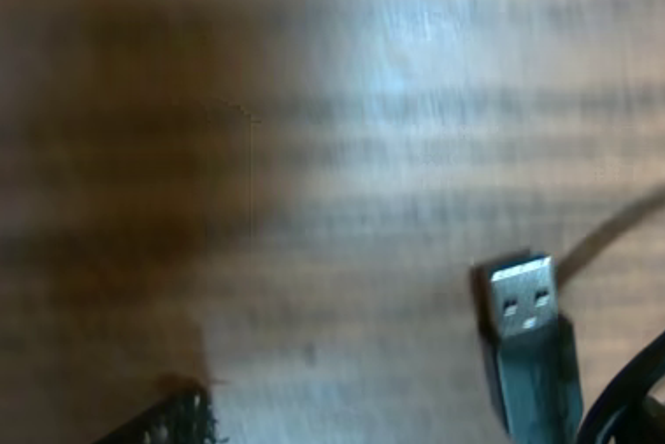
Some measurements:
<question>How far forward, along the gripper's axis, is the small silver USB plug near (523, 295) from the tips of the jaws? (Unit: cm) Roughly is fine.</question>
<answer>Roughly 2 centimetres</answer>
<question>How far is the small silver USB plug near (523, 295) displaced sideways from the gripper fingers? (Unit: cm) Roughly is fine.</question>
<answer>Right by 2 centimetres</answer>
